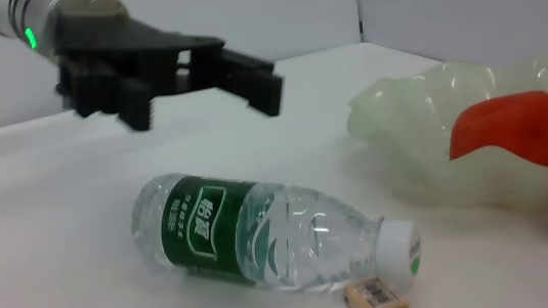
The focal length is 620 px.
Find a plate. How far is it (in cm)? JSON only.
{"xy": [425, 122], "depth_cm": 54.9}
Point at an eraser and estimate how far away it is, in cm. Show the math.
Location: (376, 298)
Edge pixels: (345, 302), (407, 302)
Apparent span = 407 − 345 = 62 px
True span ≈ 3.4 cm
Distance from the camera = focal length × true span / apparent span = 620 × 3.4 / 62 = 34.0 cm
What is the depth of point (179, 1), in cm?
87.3
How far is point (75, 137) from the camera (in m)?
0.722
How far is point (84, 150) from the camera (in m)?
0.671
